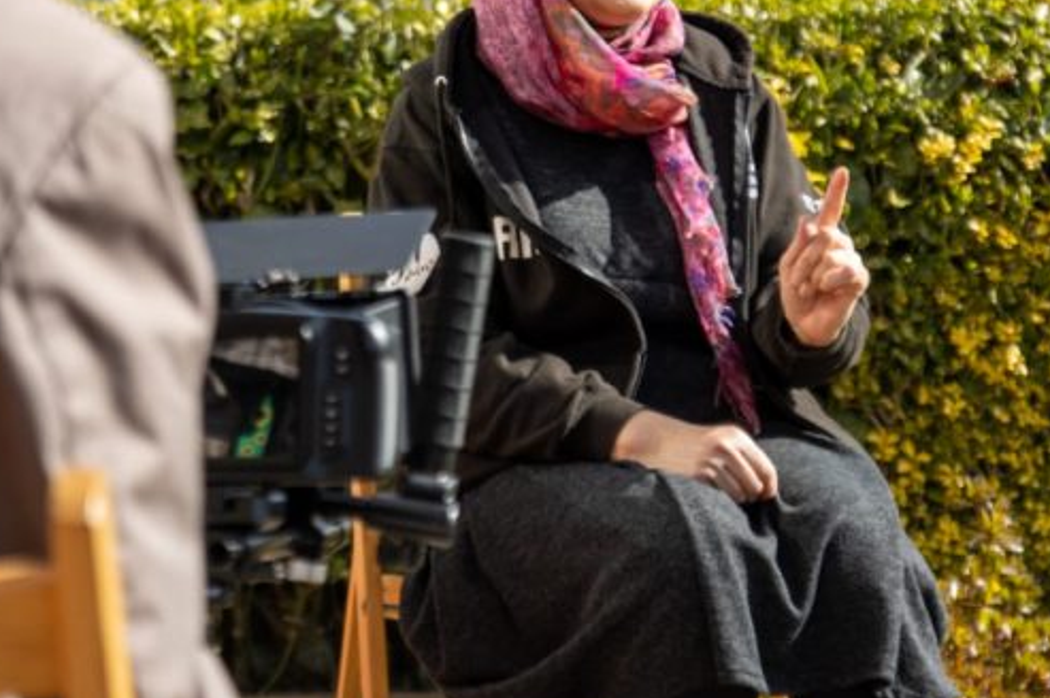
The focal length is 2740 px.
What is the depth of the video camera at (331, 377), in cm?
227.1
